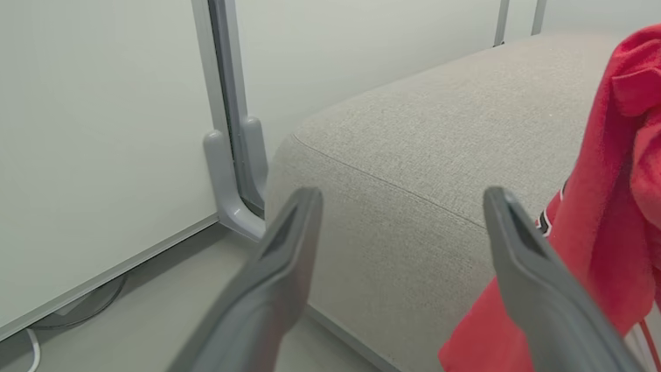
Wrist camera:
Input: From where this photo was taken, how far away is pixel (x=401, y=246)?
Output: 42.1 cm
Input: At what distance from the camera does pixel (x=194, y=299) appear?
Output: 79.1 cm
Input: Judge whether pixel (x=459, y=18) lies more than 60 cm away from the camera. Return a boolean.
Output: true
